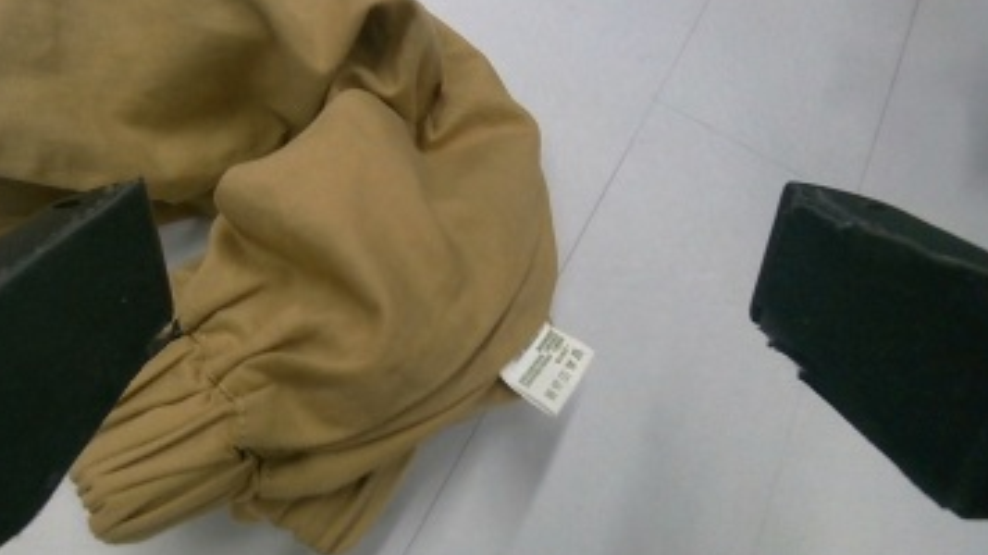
distance from camera to the small white label at column 548, row 370?
Options: 16 cm | 29 cm
16 cm
Please report the distance between the lens and the cloth at column 287, row 217.
Options: 15 cm | 9 cm | 24 cm
15 cm
